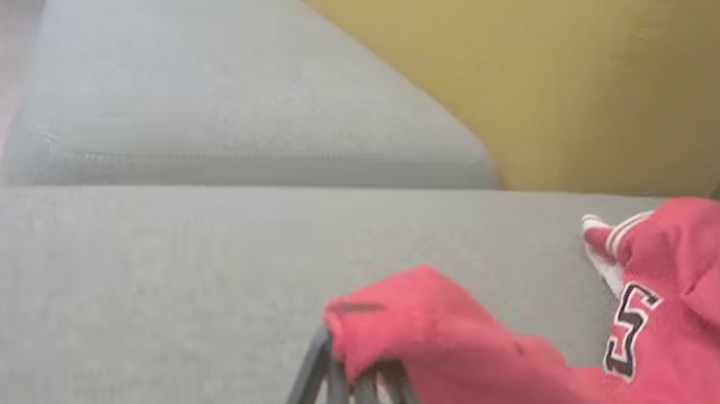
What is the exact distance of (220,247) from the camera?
1.062 feet

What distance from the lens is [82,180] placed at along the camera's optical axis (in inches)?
20.10

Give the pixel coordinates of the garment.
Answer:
(620,392)

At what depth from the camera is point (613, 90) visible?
65.5 centimetres

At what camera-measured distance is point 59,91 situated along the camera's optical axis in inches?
23.15

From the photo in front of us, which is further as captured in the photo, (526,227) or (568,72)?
(568,72)

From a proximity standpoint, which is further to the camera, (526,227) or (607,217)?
(607,217)

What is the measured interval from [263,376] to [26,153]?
41.6 centimetres

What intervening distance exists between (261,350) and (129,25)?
695 mm

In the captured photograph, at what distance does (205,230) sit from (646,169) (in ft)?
1.913

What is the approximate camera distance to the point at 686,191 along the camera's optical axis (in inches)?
30.03

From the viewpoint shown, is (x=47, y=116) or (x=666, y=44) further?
(x=666, y=44)

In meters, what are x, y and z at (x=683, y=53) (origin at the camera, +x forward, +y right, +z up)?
(0.640, 0.357, 0.162)

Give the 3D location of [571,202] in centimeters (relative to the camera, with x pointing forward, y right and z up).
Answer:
(50.5, 19.0, -0.1)

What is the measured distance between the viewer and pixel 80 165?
510 mm

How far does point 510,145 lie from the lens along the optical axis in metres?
0.767

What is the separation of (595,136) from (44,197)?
0.586 m

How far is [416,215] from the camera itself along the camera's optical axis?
41.0cm
